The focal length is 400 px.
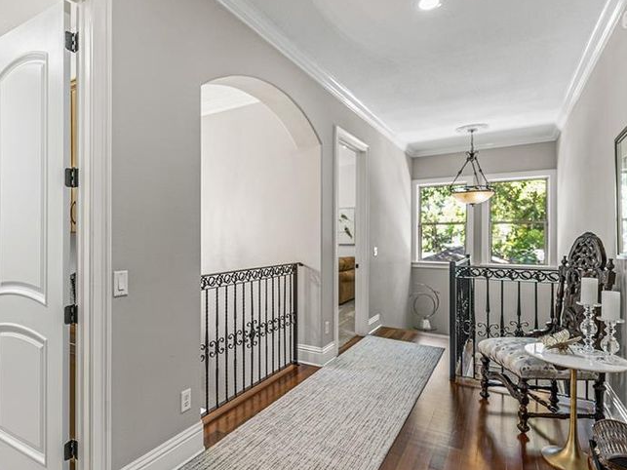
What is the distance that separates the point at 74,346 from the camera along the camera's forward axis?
173cm

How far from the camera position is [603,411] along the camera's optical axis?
109 inches

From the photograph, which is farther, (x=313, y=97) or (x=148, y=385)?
(x=313, y=97)

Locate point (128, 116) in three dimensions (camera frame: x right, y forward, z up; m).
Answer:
(-0.87, 1.76, 0.55)

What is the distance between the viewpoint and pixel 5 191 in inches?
71.2

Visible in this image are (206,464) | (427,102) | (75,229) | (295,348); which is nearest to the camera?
(75,229)

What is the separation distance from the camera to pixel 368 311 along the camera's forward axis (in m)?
5.10

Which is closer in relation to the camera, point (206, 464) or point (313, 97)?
point (206, 464)

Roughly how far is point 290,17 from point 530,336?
3.02 m

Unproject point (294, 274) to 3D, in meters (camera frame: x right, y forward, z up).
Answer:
(-0.21, 3.94, -0.39)

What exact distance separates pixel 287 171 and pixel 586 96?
9.09ft

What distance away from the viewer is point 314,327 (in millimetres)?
3925

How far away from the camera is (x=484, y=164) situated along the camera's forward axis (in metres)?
6.69

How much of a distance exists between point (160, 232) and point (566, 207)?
16.6ft

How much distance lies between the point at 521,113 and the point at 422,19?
116 inches

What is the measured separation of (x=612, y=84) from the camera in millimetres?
3012

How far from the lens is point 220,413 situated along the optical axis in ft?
9.18

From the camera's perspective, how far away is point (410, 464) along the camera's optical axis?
231 centimetres

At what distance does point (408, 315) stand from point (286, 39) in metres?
5.02

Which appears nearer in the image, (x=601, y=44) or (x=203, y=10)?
(x=203, y=10)

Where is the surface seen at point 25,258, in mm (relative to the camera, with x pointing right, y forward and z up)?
(-1357, 1717, -114)

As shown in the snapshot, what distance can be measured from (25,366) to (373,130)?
4585mm

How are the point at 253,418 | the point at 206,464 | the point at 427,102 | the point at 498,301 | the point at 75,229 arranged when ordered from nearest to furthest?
the point at 75,229 < the point at 206,464 < the point at 253,418 < the point at 427,102 < the point at 498,301
